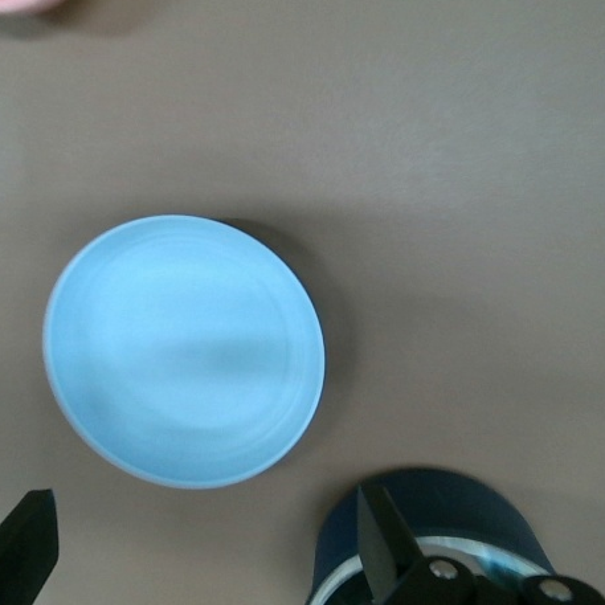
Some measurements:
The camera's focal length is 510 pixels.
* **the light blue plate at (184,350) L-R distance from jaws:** left: 29mm
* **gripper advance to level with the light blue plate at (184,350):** 219mm
